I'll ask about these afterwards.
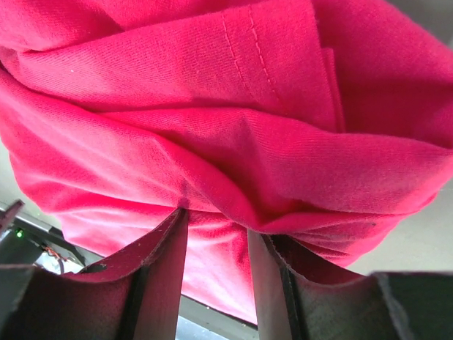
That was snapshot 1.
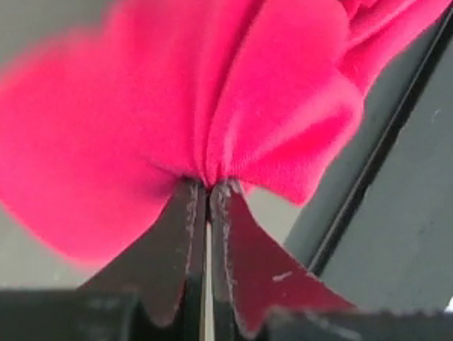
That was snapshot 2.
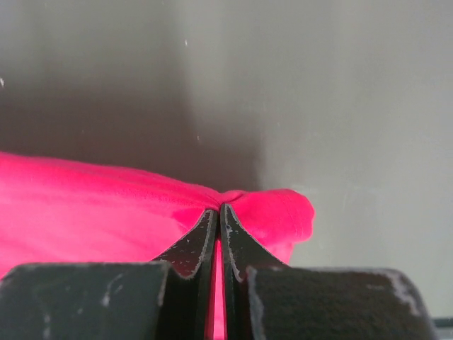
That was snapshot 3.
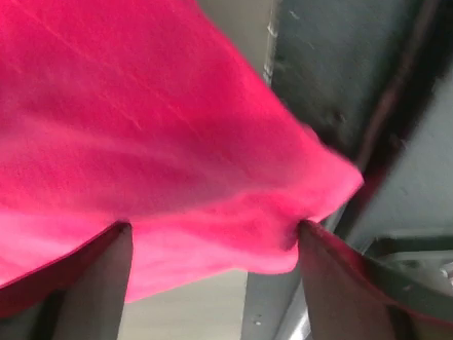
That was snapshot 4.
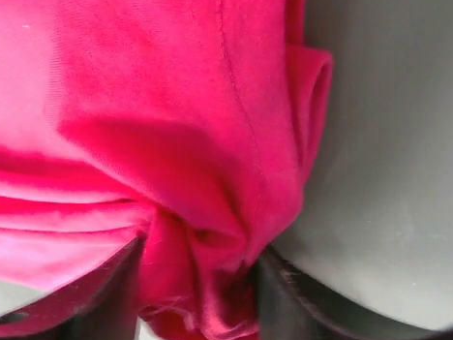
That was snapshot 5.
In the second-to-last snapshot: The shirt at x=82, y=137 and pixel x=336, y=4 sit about 0.064 m from each other.
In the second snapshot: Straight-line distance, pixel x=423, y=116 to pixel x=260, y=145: 0.367 m.
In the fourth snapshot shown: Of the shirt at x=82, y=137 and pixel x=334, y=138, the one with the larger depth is pixel x=334, y=138.
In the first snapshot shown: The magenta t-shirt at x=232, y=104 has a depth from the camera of 0.087 m.
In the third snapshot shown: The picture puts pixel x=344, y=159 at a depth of 0.277 m.
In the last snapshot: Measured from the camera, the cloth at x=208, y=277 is 0.120 m away.
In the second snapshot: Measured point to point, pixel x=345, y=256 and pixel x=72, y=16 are 0.278 m apart.
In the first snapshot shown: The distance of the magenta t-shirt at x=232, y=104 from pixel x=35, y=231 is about 0.496 m.
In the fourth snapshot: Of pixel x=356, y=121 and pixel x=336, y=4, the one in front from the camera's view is pixel x=336, y=4.
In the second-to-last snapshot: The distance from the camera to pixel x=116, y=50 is 0.079 m.
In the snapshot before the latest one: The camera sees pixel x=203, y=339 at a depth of 0.308 m.
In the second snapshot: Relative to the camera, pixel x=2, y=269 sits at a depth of 0.422 m.
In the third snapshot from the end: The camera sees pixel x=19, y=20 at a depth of 0.229 m.
